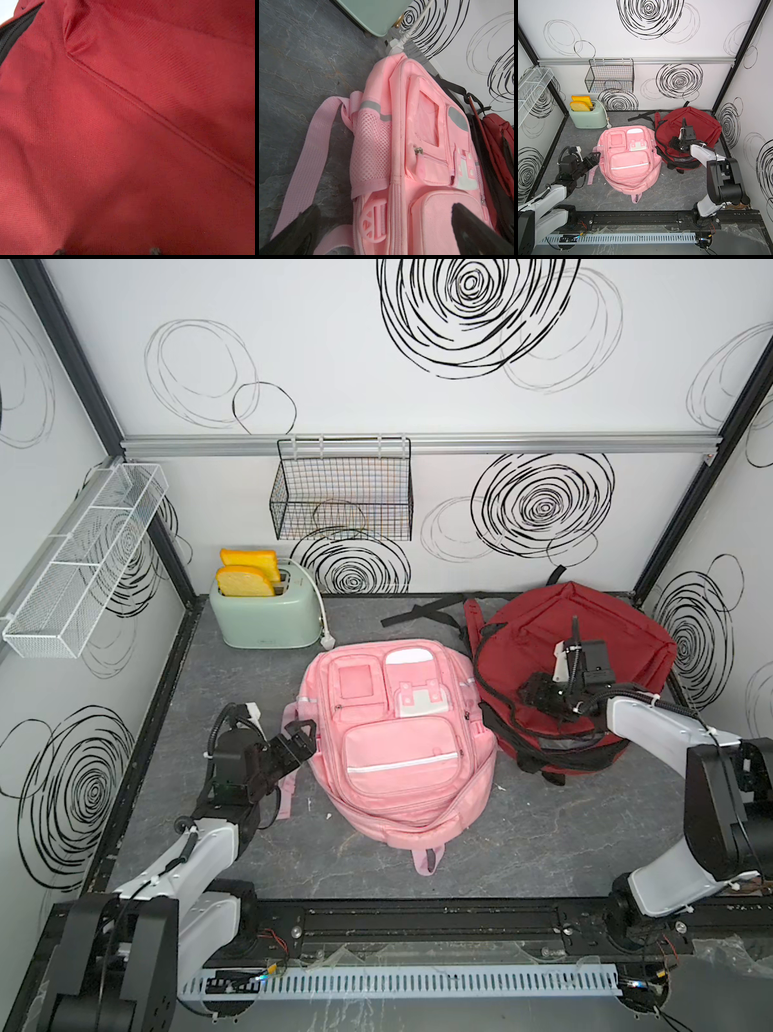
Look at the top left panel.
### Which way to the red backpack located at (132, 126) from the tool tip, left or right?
Pretty sure it's right.

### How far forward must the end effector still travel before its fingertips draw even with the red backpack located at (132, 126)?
3.4 cm ahead.

